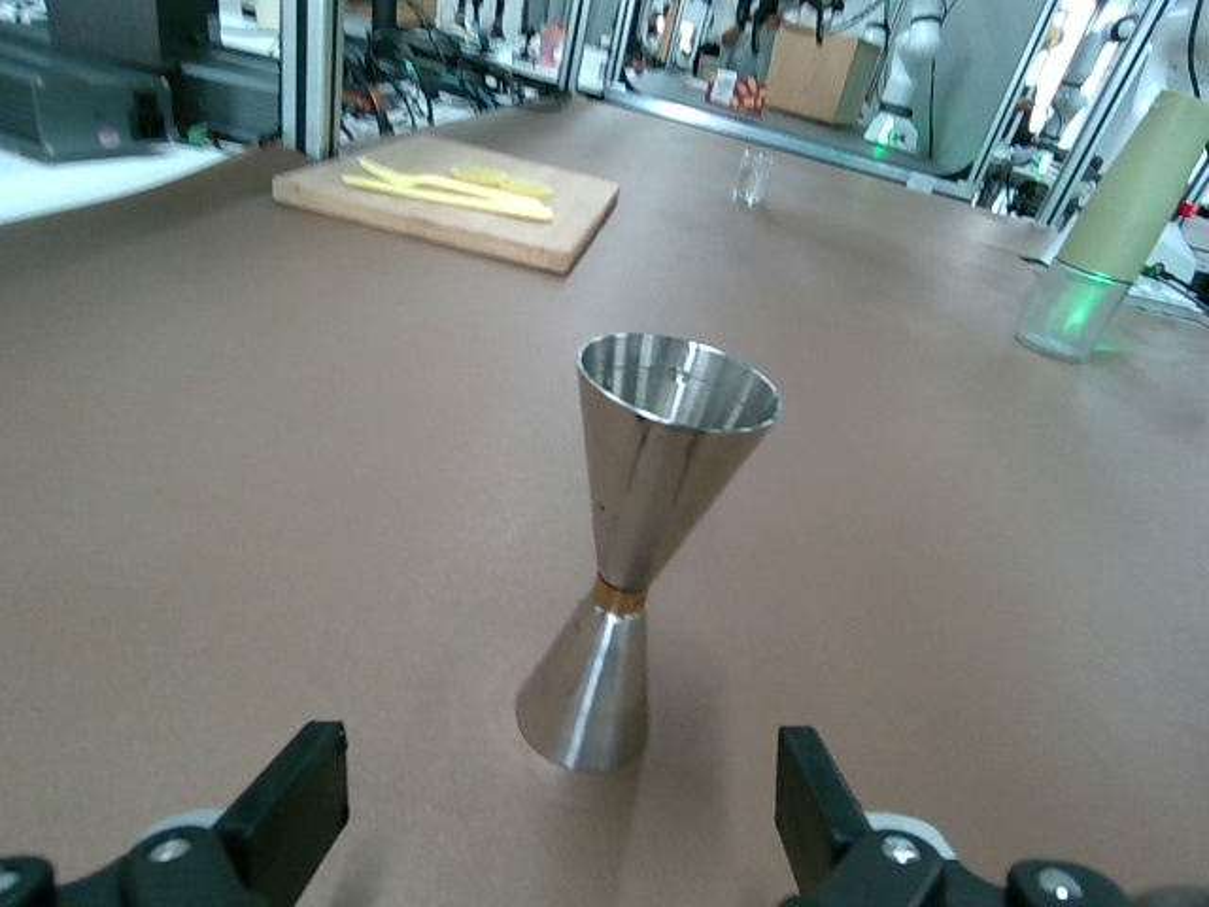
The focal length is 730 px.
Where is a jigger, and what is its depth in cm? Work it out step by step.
Pixel: (586, 707)
Endpoints: (611, 768), (687, 340)
Span in the image = sqrt((687 - 611)^2 + (768 - 340)^2) = 435 px
True span: about 12.2 cm
Distance from the camera = focal length * true span / span in the image = 730 * 12.2 / 435 = 20.5 cm
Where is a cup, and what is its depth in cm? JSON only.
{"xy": [752, 189], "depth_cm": 109.5}
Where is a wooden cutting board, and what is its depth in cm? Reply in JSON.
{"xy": [580, 203], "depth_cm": 72.1}
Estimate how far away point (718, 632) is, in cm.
26.8
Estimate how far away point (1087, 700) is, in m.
0.282
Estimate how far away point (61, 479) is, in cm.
25.6
